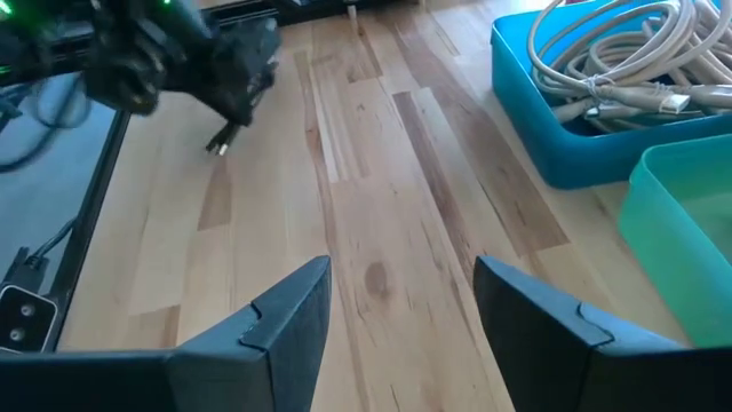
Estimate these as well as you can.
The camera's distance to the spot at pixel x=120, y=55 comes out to 0.277m.
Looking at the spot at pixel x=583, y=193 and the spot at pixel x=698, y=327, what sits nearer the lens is the spot at pixel x=698, y=327.
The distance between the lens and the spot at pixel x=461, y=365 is 0.241m.
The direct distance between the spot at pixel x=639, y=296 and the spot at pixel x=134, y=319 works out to 0.376m.
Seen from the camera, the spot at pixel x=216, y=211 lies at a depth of 0.347m.
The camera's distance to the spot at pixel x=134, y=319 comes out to 0.289m.
